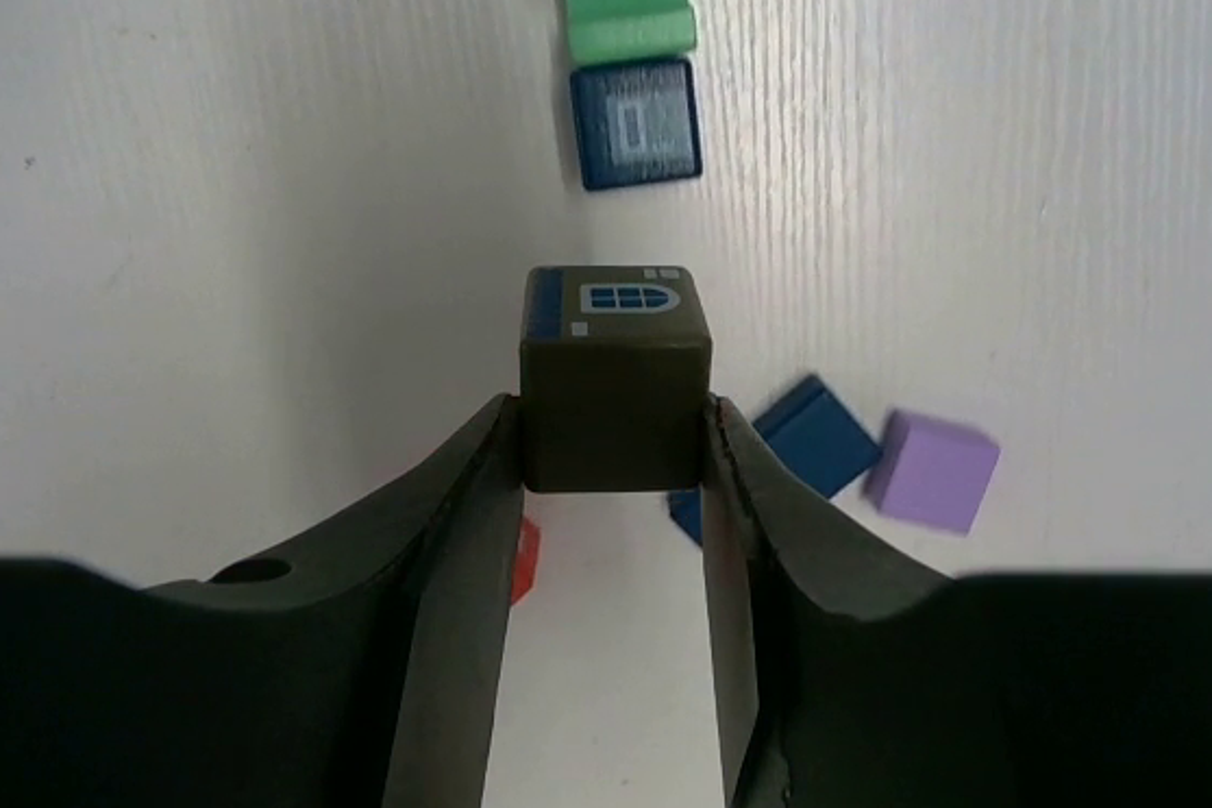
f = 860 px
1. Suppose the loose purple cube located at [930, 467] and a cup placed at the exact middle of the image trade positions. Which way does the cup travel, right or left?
right
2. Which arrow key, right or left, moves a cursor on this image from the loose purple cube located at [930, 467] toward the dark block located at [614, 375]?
left
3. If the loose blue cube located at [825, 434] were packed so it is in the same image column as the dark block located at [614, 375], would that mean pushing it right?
no
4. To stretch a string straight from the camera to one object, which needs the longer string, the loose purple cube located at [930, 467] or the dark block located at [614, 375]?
the loose purple cube
